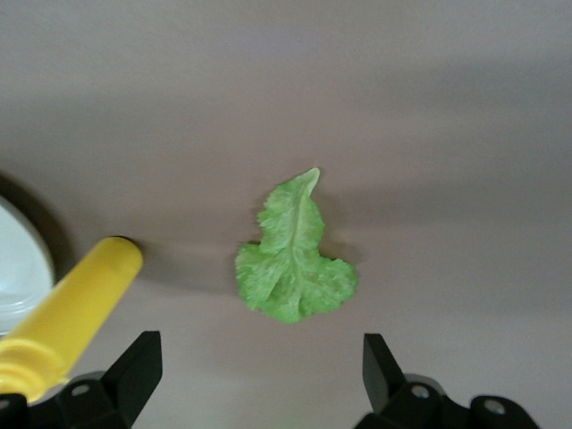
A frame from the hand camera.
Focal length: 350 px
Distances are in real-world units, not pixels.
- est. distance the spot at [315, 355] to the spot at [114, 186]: 11 in
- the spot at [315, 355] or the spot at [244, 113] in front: the spot at [244, 113]
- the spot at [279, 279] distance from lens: 13 in
